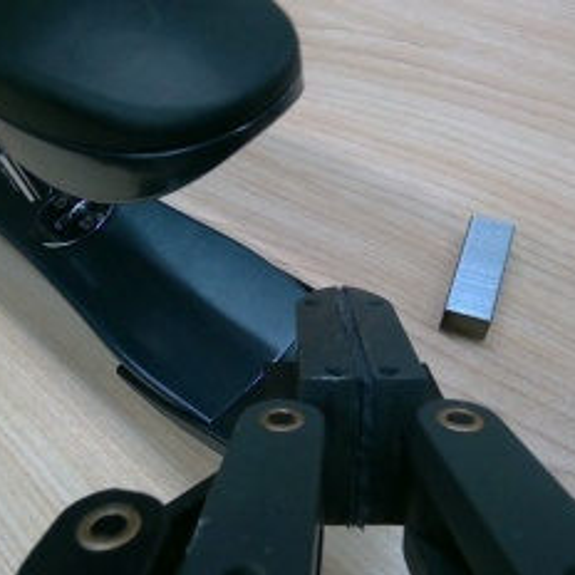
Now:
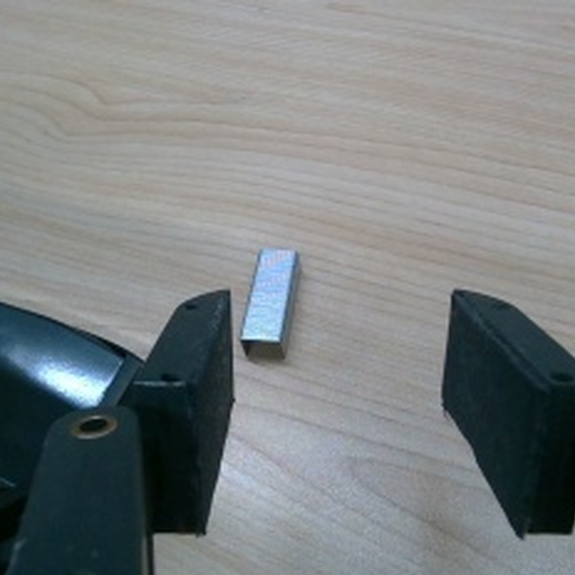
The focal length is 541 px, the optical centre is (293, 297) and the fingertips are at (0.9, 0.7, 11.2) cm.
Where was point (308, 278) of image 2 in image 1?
[515, 258]
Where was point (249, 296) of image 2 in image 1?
[453, 265]
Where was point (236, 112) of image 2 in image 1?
[442, 58]
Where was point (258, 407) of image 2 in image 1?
[451, 387]
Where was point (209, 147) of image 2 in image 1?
[409, 92]
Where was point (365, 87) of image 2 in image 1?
out of view
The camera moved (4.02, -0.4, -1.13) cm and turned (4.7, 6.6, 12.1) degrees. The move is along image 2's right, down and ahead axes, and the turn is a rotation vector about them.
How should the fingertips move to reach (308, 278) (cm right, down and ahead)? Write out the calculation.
Same point in image 1: (515, 258)
Lens distortion: small
Corrected for the turn = (515, 258) rotated by (-4.7, -6.6, -12.1) degrees = (437, 266)
Parallax in x = 437 − 308 = 129 px
Pixels from centre = 437 − 293 = 144 px
Depth = (focal length × move right − pixels from centre × move ahead) ÷ parallax = (541 × 4.02 − 144 × (-1.13)) ÷ 129 = (2174.82 − (-162.72)) ÷ 129 = 2337.54 ÷ 129 = 18.1 cm
Right of the camera = (x − centre x) × depth ÷ focal length = (308 − 293) × 18.1 ÷ 541 = 0.5 cm
Down from the camera = (y − centre y) × depth ÷ focal length = (278 − 297) × 18.1 ÷ 541 = -0.6 cm
From the fingertips = (right, down, depth) − fingertips = (0.5, -0.6, 18.1) − (0.9, 0.7, 11.2) = (-0.4, -1.3, 6.9) cm
Would the fingertips close on that exact spot? no
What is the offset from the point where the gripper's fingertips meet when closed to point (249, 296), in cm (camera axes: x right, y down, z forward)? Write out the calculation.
Same point in image 1: (453, 265)
Lens distortion: small
Corrected for the turn = (453, 265) rotated by (-4.7, -6.6, -12.1) degrees = (382, 284)
Parallax in x = 382 − 249 = 133 px
Pixels from centre = 382 − 293 = 89 px
Depth = (focal length × move right − pixels from centre × move ahead) ÷ parallax = (541 × 4.02 − 89 × (-1.13)) ÷ 133 = (2174.82 − (-100.57)) ÷ 133 = 2275.39 ÷ 133 = 17.1 cm
Right of the camera = (x − centre x) × depth ÷ focal length = (249 − 293) × 17.1 ÷ 541 = -1.4 cm
Down from the camera = (y − centre y) × depth ÷ focal length = (296 − 297) × 17.1 ÷ 541 = 0.0 cm
From the fingertips = (right, down, depth) − fingertips = (-1.4, 0.0, 17.1) − (0.9, 0.7, 11.2) = (-2.3, -0.7, 5.9) cm
Would the fingertips close on that exact spot? no
